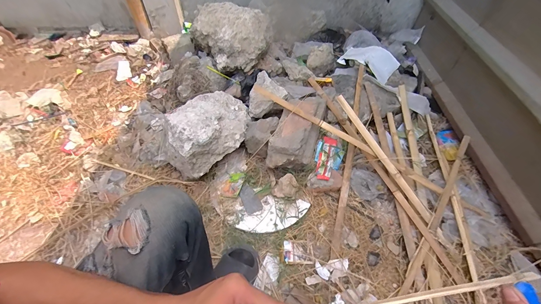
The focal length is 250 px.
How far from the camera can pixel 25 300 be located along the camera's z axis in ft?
0.93

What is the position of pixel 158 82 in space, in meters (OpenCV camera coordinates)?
(-0.555, -0.344, 1.260)

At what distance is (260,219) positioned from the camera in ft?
2.88

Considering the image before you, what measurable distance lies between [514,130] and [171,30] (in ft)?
5.40

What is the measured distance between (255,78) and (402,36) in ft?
2.98

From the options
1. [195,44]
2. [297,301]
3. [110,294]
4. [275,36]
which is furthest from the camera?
[275,36]

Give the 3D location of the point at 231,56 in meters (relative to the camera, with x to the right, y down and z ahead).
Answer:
(-0.170, -0.414, 1.100)

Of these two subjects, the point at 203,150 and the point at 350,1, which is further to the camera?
the point at 350,1

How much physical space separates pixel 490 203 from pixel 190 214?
3.361 ft

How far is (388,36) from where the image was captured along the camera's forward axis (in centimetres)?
145.2

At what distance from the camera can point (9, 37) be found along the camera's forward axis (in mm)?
1364

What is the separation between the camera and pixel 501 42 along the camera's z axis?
0.88m

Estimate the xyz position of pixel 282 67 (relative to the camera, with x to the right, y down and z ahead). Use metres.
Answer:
(0.059, -0.413, 1.239)

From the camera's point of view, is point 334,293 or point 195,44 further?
point 195,44

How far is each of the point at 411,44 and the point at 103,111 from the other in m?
1.56

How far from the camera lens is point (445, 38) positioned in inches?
45.28

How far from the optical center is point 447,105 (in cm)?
109.8

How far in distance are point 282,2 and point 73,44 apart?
1138 millimetres

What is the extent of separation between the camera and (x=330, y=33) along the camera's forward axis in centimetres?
137.7

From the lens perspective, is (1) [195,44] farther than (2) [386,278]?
Yes

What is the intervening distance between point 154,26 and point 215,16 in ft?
1.66

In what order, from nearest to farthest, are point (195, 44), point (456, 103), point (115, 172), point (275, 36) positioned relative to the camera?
point (115, 172) < point (456, 103) < point (195, 44) < point (275, 36)

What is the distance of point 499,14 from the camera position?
89.3 cm
